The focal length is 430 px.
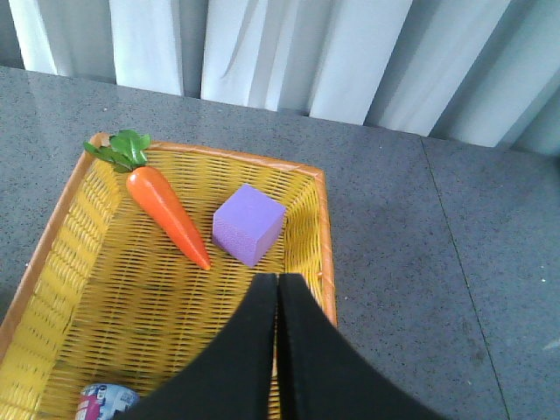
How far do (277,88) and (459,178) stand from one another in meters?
0.329

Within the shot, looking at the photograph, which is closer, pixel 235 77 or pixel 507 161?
pixel 235 77

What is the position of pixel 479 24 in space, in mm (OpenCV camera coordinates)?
(275, -237, 590)

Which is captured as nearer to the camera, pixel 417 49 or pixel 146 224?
pixel 146 224

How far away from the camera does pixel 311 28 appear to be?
0.625 metres

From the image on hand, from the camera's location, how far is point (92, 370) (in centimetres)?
40.3

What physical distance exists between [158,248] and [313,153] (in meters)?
0.290

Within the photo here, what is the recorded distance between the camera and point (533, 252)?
0.633 metres

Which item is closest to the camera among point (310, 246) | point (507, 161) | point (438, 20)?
point (310, 246)

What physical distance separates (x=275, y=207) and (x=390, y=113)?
1.131 feet

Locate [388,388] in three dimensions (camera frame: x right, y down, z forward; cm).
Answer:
(1.6, 2.7, 6.3)

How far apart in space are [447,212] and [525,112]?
0.810 ft

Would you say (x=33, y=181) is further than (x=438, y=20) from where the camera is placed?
No

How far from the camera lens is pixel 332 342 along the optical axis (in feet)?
0.254

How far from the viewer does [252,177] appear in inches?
21.57

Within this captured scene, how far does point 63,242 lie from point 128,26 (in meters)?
0.337

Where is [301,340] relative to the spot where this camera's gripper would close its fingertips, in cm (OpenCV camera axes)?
(0.1, -0.6, -3.8)

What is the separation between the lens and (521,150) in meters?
0.797

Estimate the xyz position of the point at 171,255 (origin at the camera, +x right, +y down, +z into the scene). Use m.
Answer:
(-0.122, 0.065, 0.497)

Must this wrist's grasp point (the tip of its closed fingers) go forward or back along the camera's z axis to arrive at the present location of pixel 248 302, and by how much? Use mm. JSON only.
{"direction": "back", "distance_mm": 22}

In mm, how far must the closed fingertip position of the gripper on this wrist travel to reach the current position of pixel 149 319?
369

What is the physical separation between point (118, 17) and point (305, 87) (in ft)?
0.967

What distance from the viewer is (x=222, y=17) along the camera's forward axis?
1.942ft

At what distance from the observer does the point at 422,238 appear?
1.994 feet

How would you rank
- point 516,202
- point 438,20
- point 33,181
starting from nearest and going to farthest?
point 33,181 < point 438,20 < point 516,202

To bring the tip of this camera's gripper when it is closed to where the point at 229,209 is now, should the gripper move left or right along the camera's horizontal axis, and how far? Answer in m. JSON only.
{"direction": "left", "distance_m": 0.056}

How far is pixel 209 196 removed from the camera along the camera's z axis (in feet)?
1.803
